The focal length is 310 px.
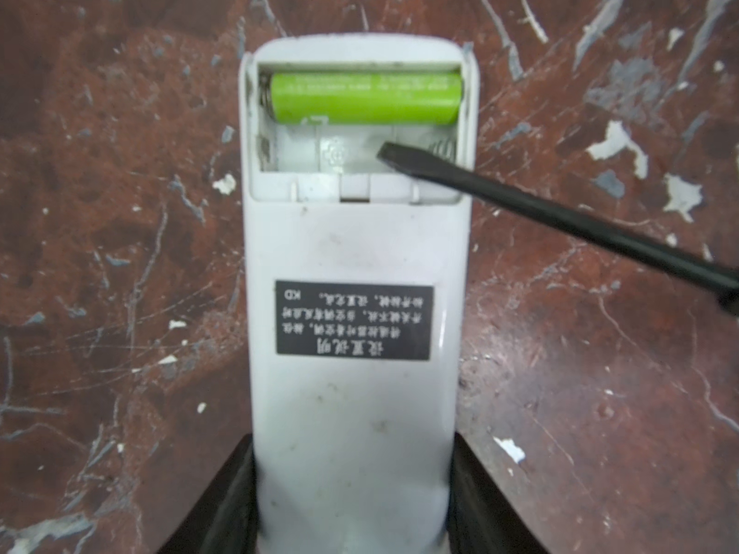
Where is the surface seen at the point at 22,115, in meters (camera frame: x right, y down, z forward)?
(-0.098, -0.043, 0.084)

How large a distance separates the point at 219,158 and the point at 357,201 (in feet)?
0.15

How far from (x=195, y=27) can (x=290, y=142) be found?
0.04 m

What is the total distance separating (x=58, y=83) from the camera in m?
0.08

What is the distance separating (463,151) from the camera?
0.07 metres

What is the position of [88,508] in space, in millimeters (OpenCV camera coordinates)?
(-94, 72, 100)

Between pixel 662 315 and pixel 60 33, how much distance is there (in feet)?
0.60

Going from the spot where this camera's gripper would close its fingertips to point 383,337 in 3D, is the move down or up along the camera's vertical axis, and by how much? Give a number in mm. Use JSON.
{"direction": "up", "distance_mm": 37}

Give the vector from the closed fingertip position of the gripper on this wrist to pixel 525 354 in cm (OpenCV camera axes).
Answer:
(5.1, -2.9, 0.0)

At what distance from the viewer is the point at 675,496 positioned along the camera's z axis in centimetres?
10.1

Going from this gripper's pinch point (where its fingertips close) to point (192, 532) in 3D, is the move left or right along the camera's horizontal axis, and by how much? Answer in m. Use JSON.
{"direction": "left", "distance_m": 0.031}

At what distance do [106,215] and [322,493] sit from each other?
0.312 ft

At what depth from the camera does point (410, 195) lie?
0.235 ft

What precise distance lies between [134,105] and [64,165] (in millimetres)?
27

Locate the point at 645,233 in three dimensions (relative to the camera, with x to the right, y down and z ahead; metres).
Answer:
(0.077, -0.011, 0.090)

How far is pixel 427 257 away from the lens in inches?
2.82

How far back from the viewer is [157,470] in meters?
0.10

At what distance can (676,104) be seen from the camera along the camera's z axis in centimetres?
8.6

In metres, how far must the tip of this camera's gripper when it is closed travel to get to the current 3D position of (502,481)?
0.05

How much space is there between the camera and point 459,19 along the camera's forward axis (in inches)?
3.24

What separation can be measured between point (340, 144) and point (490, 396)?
8.1 cm

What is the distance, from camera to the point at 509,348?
0.09 m

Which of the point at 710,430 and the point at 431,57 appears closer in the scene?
the point at 431,57

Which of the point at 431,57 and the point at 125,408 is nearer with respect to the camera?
the point at 431,57
